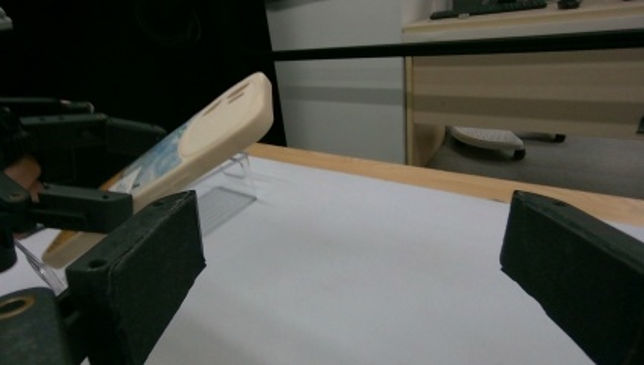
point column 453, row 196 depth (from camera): 17.0 inches
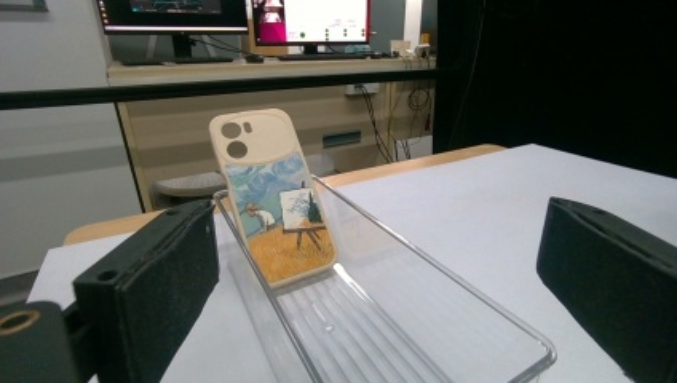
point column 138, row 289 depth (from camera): 2.4 inches
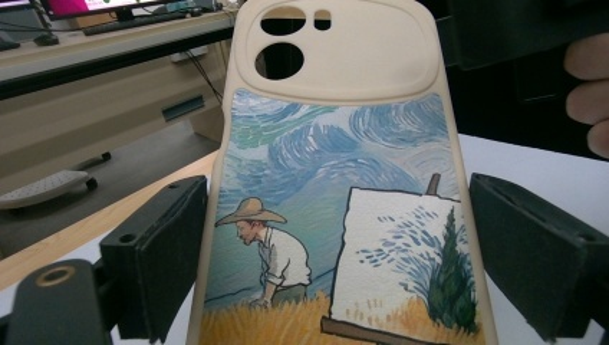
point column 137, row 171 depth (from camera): 71.2 inches
